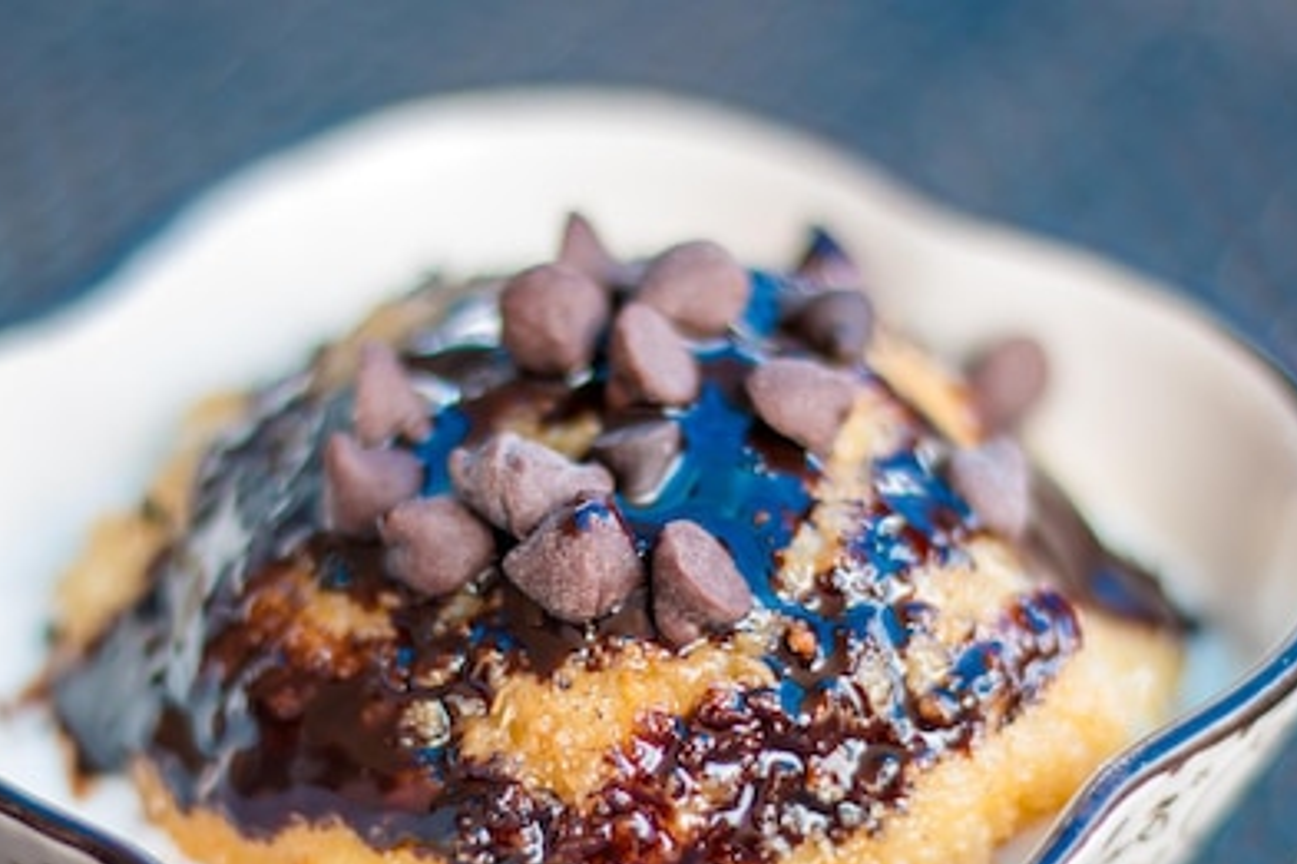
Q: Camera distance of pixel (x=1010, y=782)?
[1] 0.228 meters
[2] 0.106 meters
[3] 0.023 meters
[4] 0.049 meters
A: [1]
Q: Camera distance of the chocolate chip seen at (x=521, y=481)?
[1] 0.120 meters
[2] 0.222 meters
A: [2]
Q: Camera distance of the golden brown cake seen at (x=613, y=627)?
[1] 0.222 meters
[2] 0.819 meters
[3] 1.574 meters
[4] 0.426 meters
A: [1]
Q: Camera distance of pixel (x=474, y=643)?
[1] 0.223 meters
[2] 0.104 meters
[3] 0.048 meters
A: [1]
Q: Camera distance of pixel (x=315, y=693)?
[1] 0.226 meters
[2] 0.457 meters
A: [1]
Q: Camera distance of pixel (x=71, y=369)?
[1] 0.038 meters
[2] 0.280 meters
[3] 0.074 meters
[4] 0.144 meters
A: [2]
